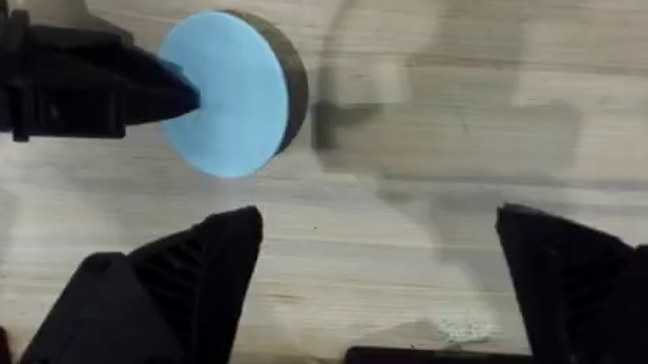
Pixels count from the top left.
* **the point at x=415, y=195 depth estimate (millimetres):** 400
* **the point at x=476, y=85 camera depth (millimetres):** 369
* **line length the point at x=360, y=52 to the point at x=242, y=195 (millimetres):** 144
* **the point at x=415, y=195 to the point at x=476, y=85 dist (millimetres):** 95
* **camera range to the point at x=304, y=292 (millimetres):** 436
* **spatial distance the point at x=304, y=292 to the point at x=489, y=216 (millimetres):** 165
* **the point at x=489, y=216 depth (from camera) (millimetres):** 398
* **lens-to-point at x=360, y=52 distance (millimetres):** 372
